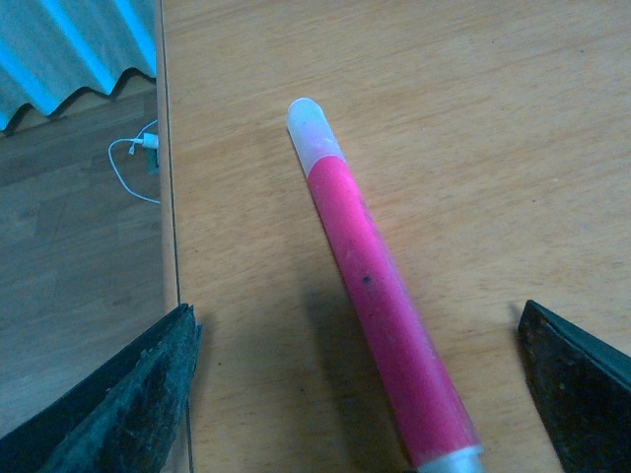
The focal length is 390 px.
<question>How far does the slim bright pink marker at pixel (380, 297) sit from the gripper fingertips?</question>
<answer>roughly 0.008 m</answer>
